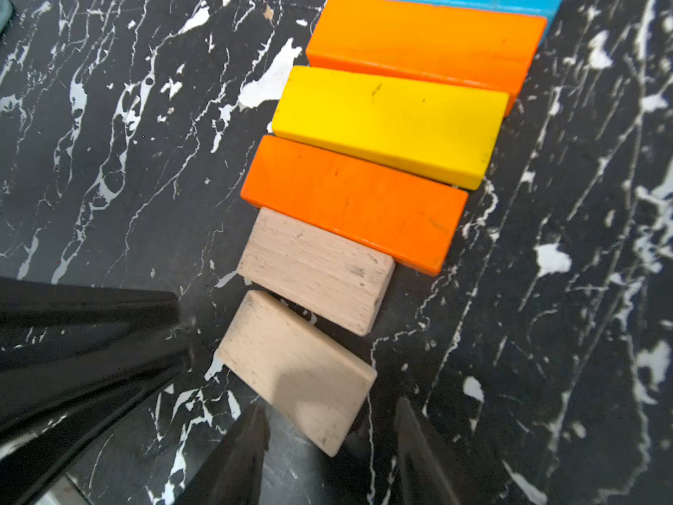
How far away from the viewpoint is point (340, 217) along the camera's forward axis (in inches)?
4.38

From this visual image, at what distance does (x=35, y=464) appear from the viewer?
72 mm

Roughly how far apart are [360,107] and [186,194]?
0.100 meters

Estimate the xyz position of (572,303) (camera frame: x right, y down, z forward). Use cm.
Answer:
(8.1, 1.6, 9.8)

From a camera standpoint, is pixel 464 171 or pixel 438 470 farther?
pixel 464 171

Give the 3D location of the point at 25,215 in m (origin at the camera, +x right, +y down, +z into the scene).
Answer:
(-0.209, -0.023, 0.186)

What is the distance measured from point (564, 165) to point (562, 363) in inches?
2.60

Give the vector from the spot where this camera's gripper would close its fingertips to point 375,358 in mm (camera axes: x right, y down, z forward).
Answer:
(16, -13, 17)

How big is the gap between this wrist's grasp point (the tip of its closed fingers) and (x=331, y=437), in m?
0.007

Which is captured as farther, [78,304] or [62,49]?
[62,49]

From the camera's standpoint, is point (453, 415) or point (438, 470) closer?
point (438, 470)

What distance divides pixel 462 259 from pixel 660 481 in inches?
3.19

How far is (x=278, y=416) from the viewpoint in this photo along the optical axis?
0.118 m

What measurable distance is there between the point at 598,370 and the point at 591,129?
0.262 ft

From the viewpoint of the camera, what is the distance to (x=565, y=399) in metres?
0.094

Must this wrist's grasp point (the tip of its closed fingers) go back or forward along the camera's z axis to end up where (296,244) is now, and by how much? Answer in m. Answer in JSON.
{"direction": "forward", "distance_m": 0.020}

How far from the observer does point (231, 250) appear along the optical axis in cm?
13.8

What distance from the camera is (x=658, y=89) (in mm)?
103

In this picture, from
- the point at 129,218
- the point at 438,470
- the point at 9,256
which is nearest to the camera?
the point at 438,470

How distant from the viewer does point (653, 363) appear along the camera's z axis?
90 millimetres

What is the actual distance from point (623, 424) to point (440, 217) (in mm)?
82

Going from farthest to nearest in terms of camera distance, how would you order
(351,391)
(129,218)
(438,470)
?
1. (129,218)
2. (351,391)
3. (438,470)

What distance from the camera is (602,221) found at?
100 millimetres

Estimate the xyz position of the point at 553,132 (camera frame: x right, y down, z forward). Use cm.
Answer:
(8.3, -4.2, 10.9)

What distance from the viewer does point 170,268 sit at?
14.6 cm

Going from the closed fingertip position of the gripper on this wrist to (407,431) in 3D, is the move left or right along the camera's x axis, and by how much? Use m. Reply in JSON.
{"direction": "right", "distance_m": 0.024}

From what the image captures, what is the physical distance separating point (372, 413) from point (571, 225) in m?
0.097
